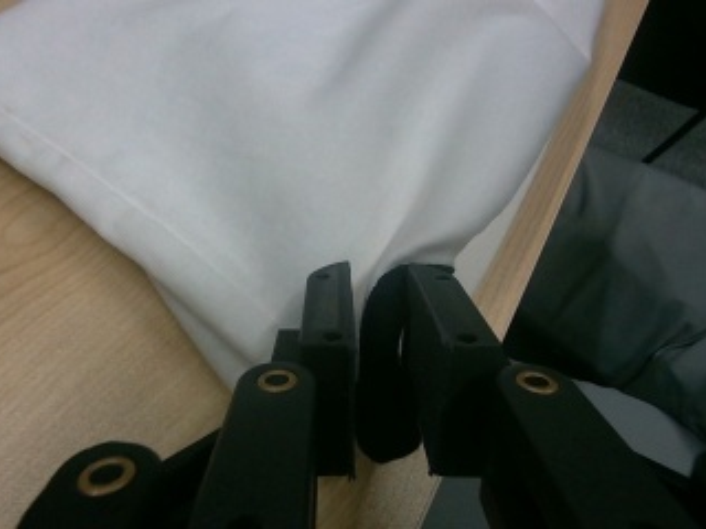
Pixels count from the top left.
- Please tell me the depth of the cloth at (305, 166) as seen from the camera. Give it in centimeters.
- Somewhere near 12.6 centimeters.
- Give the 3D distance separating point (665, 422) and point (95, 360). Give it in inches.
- Close to 12.3 inches.
